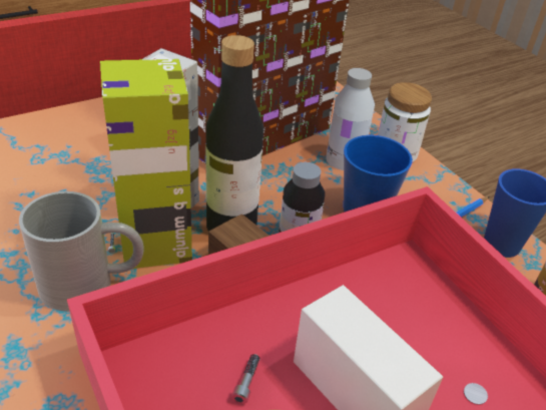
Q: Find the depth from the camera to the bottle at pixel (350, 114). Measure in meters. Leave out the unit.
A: 0.769
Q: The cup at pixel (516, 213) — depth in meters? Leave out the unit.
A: 0.664
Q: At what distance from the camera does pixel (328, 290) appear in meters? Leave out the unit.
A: 0.652
